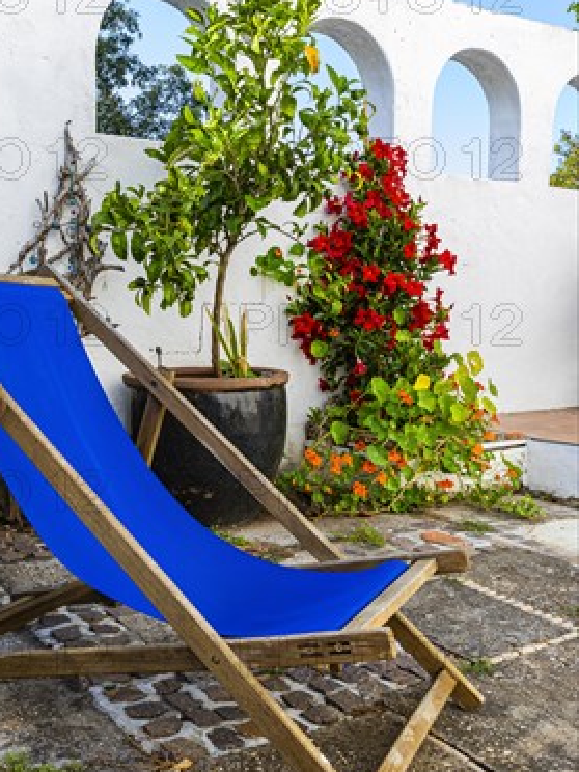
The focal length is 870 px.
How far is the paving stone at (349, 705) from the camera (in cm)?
226.3
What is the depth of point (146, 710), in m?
2.21
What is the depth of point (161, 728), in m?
2.11
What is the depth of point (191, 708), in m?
2.20
